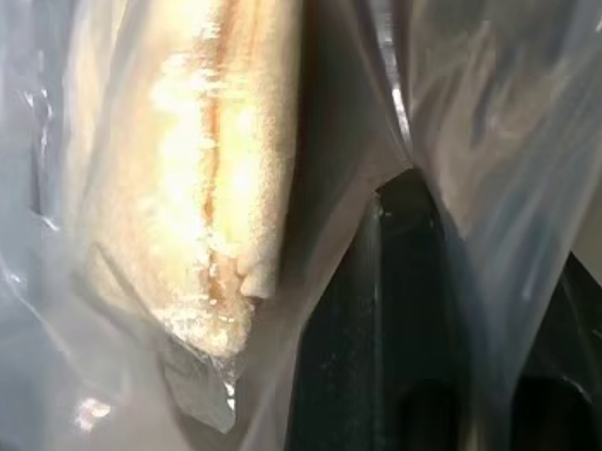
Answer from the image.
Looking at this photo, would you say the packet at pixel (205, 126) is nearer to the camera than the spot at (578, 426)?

nope

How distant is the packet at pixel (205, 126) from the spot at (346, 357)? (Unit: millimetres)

55

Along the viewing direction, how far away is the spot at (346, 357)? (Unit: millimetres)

66

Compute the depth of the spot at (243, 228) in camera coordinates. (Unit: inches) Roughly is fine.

4

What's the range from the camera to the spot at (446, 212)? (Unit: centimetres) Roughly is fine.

8

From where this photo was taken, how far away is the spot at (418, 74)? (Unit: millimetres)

99

